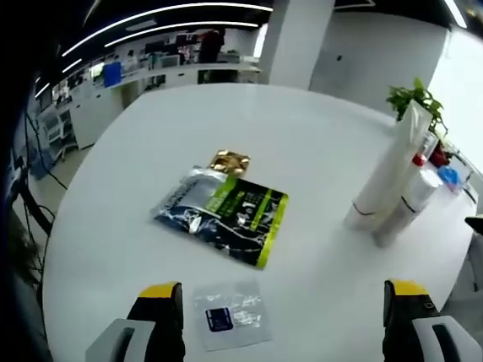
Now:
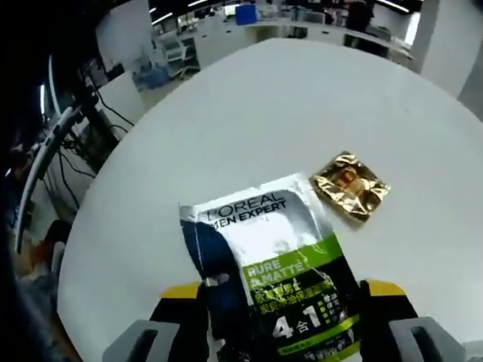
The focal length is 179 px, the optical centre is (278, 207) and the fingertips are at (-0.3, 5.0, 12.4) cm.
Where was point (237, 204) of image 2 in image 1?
[176, 192]
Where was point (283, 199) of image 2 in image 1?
[197, 179]
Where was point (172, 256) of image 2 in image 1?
[156, 238]
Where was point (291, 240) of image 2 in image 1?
[211, 191]
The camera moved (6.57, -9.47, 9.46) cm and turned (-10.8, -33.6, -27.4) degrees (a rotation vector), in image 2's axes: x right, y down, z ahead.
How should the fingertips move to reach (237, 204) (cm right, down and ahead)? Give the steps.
Match in image 1: (176, 192)
Lens distortion: too large to triangulate
Depth ≈ 14.9 cm
Right of the camera = (x - centre x) × depth / focal length = (237 - 278) × 14.9 / 179 = -3.4 cm
Down from the camera = (y - centre y) × depth / focal length = (204 - 207) × 14.9 / 179 = -0.2 cm
Offset = (right, down, depth) - fingertips = (-3.4, -0.2, 14.9) - (-0.3, 5.0, 12.4) = (-3.1, -5.2, 2.5) cm
Would the fingertips close on that exact spot? no
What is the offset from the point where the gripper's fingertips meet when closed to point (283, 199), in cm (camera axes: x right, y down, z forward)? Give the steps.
Match in image 1: (197, 179)
Lens distortion: too large to triangulate
Depth ≈ 15.0 cm
Right of the camera = (x - centre x) × depth / focal length = (283 - 278) × 15.0 / 179 = 0.4 cm
Down from the camera = (y - centre y) × depth / focal length = (199 - 207) × 15.0 / 179 = -0.7 cm
Offset = (right, down, depth) - fingertips = (0.4, -0.7, 15.0) - (-0.3, 5.0, 12.4) = (0.7, -5.7, 2.6) cm
Would the fingertips close on that exact spot? no
